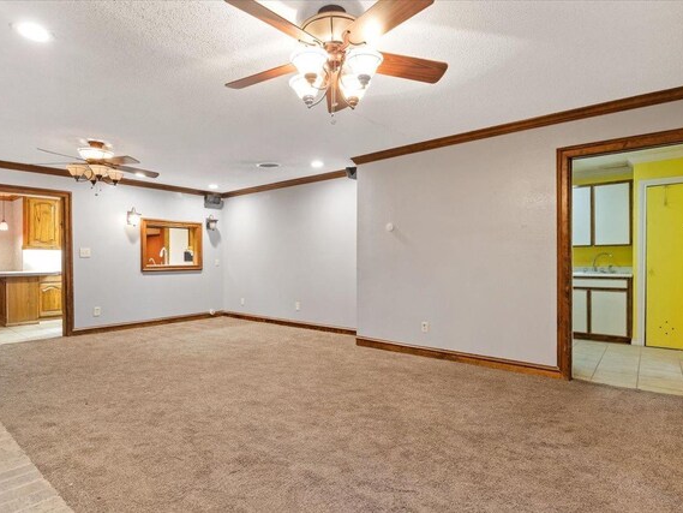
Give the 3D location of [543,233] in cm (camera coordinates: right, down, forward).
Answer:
(197, -22, 381)

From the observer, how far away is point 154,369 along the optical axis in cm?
403

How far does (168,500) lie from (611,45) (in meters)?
3.59

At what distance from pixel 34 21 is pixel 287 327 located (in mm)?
5166

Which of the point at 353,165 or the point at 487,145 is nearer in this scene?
the point at 487,145

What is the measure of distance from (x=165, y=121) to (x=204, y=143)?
2.43 ft

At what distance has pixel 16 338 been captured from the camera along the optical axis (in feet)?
18.7

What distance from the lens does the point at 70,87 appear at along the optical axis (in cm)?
293

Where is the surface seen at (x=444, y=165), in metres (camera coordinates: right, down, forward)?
(1.18, -1.05, 4.46)

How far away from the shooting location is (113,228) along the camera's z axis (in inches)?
247

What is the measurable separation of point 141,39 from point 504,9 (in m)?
2.07

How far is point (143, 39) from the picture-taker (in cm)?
228

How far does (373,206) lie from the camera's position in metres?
5.07

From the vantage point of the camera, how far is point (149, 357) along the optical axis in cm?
453

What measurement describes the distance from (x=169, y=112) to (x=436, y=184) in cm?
290

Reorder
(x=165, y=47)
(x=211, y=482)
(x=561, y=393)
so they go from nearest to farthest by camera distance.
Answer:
(x=211, y=482) → (x=165, y=47) → (x=561, y=393)

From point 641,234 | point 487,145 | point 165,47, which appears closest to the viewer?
point 165,47

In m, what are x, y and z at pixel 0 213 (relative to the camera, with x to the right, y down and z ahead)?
(-7.09, -0.90, 7.91)

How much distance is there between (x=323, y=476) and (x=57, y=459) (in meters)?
1.56

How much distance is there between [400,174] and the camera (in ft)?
15.8

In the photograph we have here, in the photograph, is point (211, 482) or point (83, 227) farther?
point (83, 227)

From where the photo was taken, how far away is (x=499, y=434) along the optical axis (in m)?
2.55
